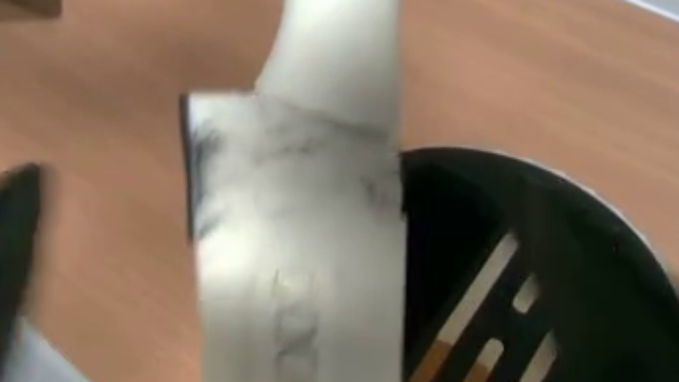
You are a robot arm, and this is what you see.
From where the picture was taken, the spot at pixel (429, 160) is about 11 inches away.
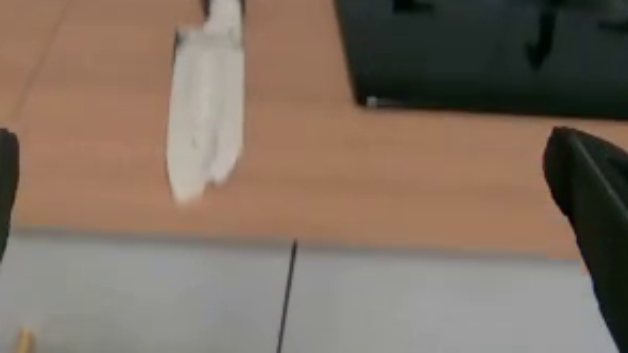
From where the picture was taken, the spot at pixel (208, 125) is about 14 inches away.
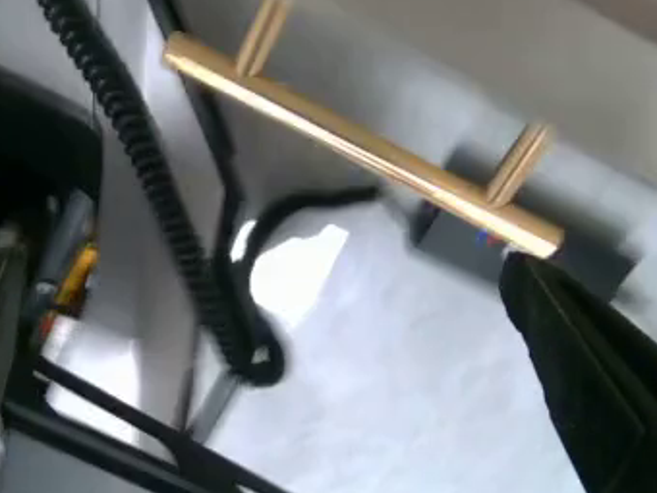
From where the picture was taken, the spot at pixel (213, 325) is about 18 inches away.
